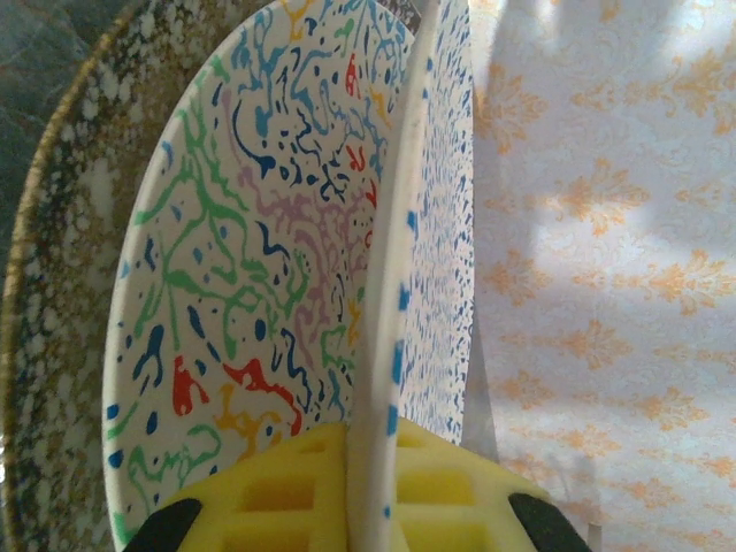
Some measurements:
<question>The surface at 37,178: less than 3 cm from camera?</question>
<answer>no</answer>
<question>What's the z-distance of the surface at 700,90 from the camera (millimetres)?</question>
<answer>252 mm</answer>
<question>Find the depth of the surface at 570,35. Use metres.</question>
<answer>0.259 m</answer>
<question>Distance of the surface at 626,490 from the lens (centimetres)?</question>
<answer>49.2 cm</answer>
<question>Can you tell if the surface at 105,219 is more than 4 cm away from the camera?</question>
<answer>yes</answer>
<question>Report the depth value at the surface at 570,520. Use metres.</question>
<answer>0.571 m</answer>
